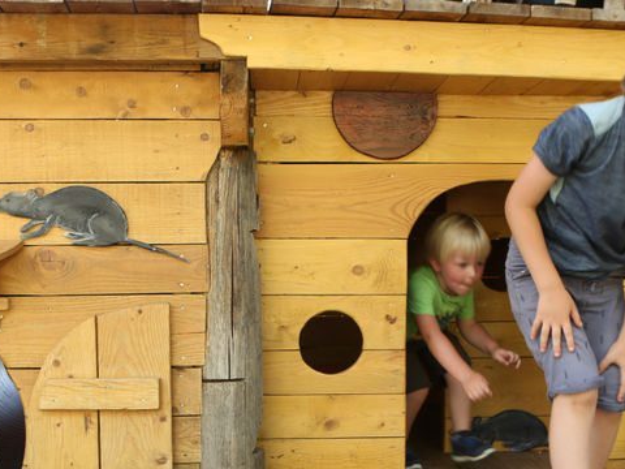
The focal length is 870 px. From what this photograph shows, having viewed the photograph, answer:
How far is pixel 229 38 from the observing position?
267 cm

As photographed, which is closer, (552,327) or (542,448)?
(552,327)

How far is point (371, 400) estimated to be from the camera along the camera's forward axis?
2979 mm

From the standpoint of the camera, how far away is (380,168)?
2.96m

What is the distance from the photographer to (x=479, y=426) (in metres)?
3.15

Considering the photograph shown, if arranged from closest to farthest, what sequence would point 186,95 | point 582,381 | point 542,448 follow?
point 582,381 → point 186,95 → point 542,448

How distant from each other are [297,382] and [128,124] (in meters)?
1.02

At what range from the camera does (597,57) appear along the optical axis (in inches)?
108

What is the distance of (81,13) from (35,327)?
1.00 metres

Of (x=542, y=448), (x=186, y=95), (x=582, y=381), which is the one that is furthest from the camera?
(x=542, y=448)

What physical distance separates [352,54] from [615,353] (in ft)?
3.91

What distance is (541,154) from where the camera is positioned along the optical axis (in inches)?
78.7

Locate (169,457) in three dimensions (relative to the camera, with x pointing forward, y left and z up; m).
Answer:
(2.88, 0.46, -0.73)

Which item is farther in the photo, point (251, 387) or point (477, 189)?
point (477, 189)

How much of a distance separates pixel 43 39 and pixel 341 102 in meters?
0.96

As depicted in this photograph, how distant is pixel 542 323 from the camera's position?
6.79 feet

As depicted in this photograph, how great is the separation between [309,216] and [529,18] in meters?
0.96

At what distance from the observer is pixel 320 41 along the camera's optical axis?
2672mm

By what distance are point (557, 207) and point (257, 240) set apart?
3.81ft

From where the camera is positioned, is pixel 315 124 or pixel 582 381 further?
pixel 315 124

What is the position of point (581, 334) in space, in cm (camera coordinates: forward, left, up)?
(210, -66, -25)

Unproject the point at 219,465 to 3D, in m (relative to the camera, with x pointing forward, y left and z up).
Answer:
(2.88, 0.30, -0.76)

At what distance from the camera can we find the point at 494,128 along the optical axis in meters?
2.99
